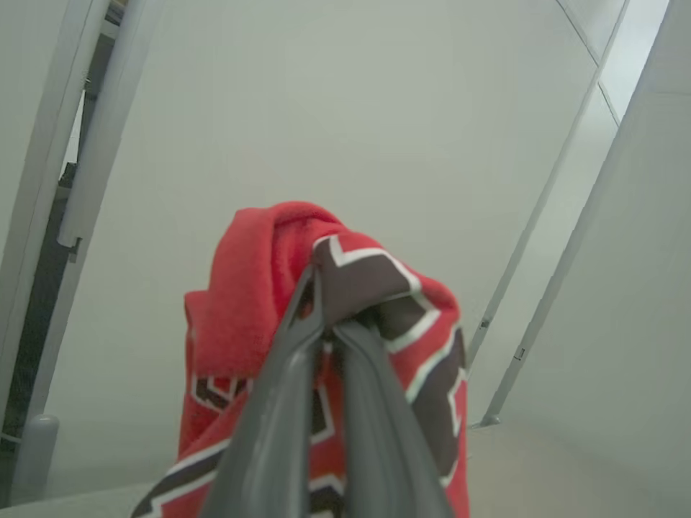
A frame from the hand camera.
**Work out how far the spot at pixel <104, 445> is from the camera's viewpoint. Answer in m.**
Depth: 0.531 m.

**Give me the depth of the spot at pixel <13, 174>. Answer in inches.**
The depth is 13.7 in.

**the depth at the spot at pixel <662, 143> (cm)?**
82.1 cm or so.

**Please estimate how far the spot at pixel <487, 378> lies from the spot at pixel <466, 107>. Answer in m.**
Straight line: 0.792 m.

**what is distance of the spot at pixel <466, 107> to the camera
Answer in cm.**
I'd estimate 73.4 cm.

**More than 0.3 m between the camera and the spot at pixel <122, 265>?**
Yes

